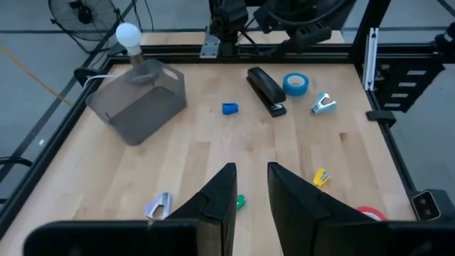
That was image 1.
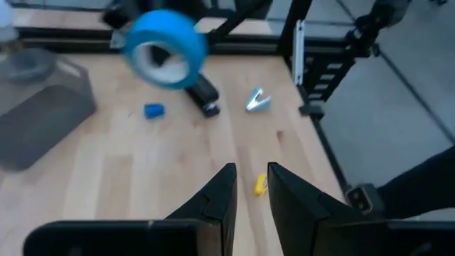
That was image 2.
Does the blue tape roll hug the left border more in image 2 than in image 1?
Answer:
yes
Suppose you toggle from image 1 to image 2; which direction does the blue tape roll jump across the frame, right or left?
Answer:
left
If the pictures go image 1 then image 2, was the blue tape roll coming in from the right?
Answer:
yes
